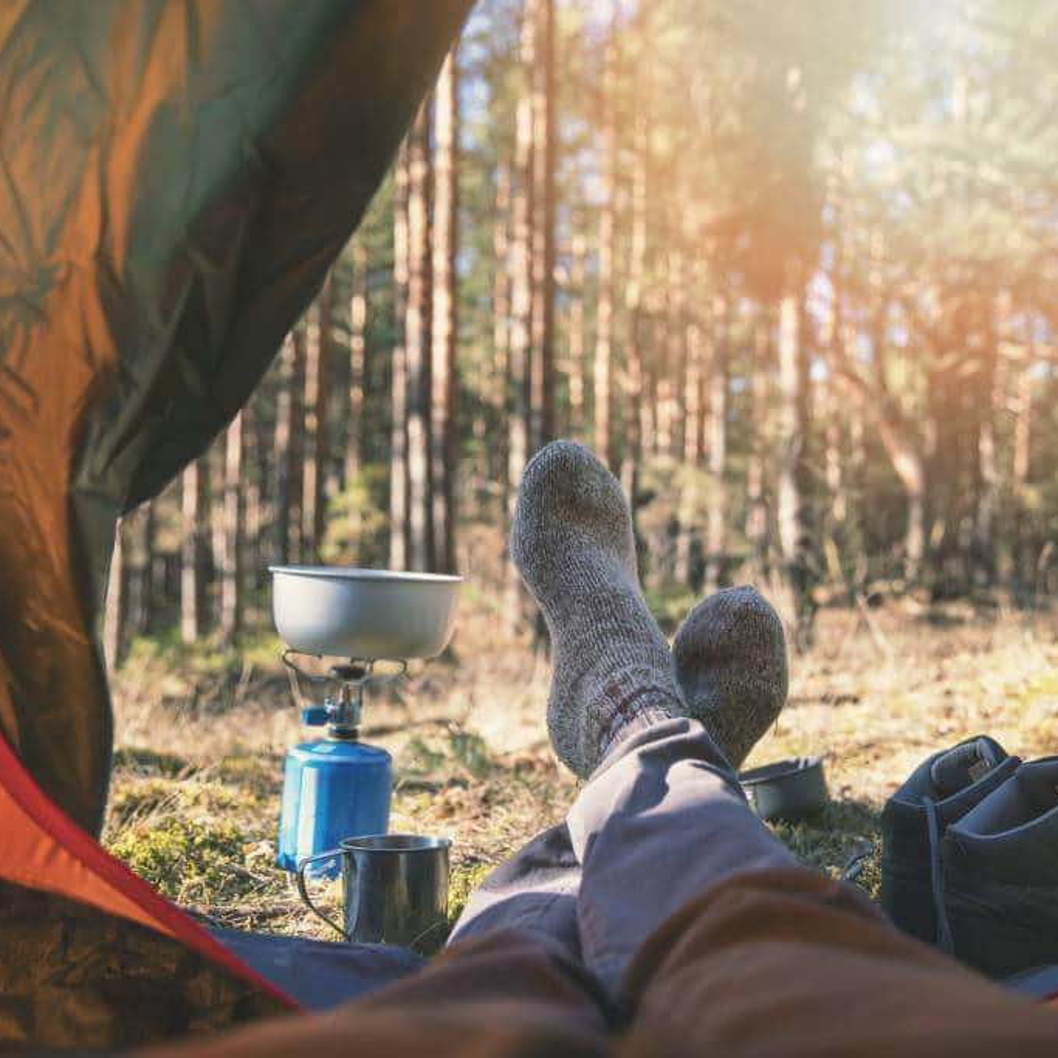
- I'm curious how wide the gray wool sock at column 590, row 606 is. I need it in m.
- 0.089 m
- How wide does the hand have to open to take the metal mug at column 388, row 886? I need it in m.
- 0.084 m
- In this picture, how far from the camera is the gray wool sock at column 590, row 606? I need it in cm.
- 144.7 cm
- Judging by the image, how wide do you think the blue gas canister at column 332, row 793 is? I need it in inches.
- 4.2 in
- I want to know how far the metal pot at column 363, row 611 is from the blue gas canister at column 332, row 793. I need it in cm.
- 18.1 cm
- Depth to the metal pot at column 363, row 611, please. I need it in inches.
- 60.1 in
